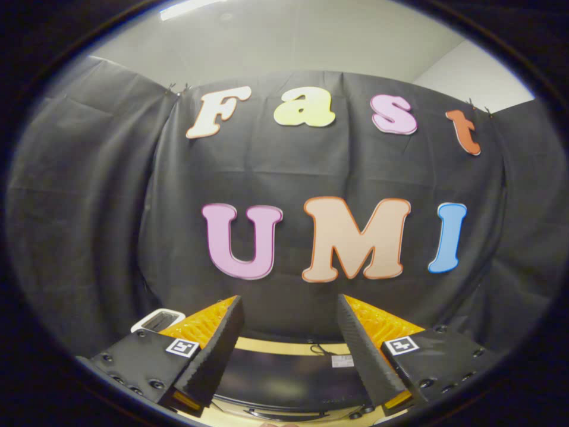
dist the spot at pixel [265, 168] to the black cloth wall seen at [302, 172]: 13.1 cm.
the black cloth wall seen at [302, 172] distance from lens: 64.4 cm.
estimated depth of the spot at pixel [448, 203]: 55.9 cm.
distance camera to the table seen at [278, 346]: 56.6 cm.
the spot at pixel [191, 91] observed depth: 80.0 cm.
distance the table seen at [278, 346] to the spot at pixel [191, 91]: 148.1 cm.
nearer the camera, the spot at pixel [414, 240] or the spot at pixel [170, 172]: The spot at pixel [414, 240].
